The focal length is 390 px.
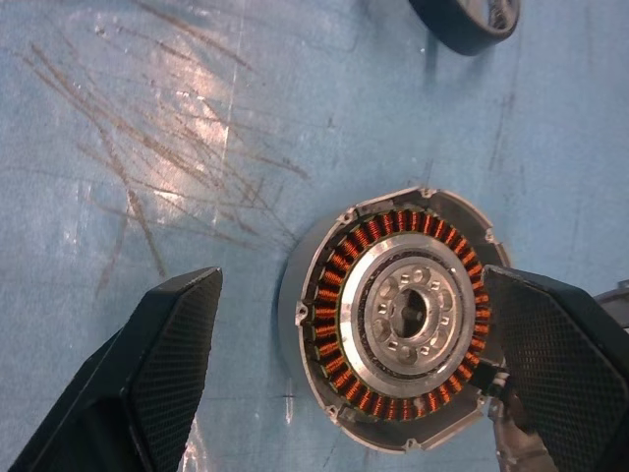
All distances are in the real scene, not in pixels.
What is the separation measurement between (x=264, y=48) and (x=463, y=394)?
16.4 cm

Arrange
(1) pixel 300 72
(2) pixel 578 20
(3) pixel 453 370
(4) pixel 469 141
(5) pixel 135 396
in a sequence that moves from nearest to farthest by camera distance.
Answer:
1. (5) pixel 135 396
2. (3) pixel 453 370
3. (1) pixel 300 72
4. (4) pixel 469 141
5. (2) pixel 578 20

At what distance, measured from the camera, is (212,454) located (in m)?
0.147

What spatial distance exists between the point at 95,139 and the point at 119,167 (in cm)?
1.2

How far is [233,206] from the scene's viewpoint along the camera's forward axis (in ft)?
0.503

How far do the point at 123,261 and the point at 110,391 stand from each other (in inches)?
3.49

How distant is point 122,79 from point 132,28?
0.020m

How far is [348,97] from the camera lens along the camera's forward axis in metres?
0.179

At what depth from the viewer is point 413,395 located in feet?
0.473

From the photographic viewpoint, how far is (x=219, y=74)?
15.4cm

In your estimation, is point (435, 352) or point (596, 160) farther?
point (596, 160)

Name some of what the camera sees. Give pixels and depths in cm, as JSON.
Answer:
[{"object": "motor housing", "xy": [397, 315], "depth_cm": 14.6}]

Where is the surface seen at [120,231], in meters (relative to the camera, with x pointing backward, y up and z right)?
(-0.136, 0.002, -0.067)

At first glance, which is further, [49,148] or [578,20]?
[578,20]

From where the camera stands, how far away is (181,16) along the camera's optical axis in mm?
148

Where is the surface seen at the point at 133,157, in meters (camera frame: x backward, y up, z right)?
(-0.139, 0.029, -0.064)

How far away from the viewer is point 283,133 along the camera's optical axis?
164 mm

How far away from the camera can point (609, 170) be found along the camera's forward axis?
27.1 cm
